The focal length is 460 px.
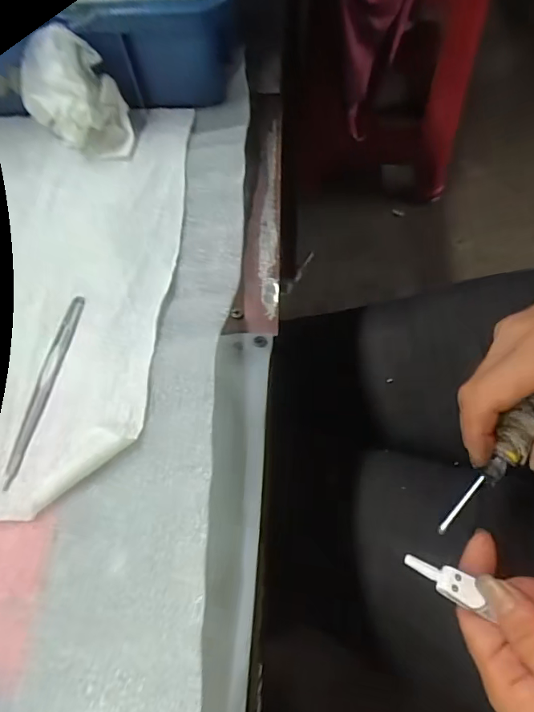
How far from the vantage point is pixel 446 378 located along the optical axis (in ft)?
1.16

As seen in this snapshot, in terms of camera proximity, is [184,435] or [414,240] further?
[414,240]

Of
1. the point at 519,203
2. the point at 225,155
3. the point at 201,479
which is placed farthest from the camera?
the point at 519,203

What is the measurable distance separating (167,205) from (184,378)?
0.13m

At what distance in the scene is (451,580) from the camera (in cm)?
24.6

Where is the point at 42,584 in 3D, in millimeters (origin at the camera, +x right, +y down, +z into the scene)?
(-99, 100, 203)

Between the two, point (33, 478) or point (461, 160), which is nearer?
point (33, 478)

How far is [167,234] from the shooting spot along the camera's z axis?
0.29m

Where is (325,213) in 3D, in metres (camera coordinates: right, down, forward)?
(0.139, -0.341, 1.109)

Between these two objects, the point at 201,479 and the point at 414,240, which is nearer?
the point at 201,479

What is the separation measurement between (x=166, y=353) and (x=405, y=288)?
1.13m

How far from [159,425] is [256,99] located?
10.30 inches

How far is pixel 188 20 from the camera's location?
0.28m

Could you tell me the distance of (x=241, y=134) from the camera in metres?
0.31

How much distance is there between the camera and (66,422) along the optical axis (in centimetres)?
23.5

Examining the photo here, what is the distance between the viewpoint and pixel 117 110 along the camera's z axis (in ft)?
1.04

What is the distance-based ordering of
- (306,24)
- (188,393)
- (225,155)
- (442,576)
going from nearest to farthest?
1. (188,393)
2. (442,576)
3. (225,155)
4. (306,24)

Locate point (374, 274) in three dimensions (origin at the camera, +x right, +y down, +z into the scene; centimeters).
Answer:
(28.8, -21.9, 124.4)

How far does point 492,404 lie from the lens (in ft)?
0.77

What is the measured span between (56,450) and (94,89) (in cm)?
23.4

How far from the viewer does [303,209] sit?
1.10 metres

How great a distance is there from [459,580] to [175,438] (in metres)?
0.17

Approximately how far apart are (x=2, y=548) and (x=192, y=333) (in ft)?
0.44
